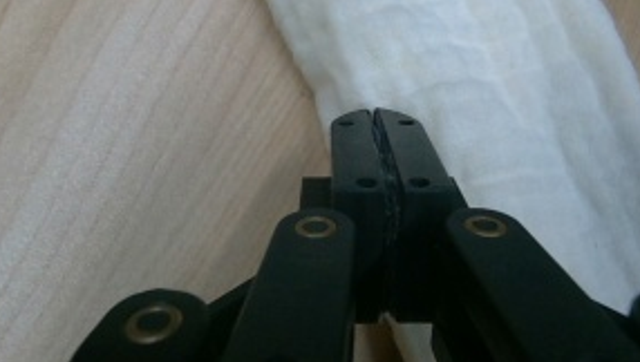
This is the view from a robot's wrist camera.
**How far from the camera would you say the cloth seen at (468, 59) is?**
Looks like 106 mm.

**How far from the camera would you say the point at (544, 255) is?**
Looks like 66 mm.

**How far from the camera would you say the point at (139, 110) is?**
Looks like 112 mm.

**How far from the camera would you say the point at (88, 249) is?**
Looks like 104 mm.

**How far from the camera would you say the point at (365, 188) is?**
Looks like 79 mm.

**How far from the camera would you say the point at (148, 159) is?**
Looks like 109 mm.

